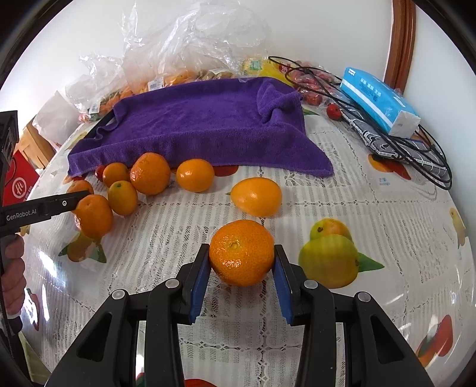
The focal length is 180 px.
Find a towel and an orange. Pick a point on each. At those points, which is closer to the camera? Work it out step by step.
Towel: pixel (220, 121), depth ~ 24.5 cm
Orange: pixel (242, 247), depth ~ 9.4 cm
Compare the depths: 9.4 < 24.5
Answer: orange
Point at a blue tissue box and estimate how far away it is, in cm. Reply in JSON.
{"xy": [386, 106], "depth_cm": 19.1}
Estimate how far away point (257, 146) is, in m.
0.176
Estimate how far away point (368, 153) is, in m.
0.195
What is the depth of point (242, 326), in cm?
10.0
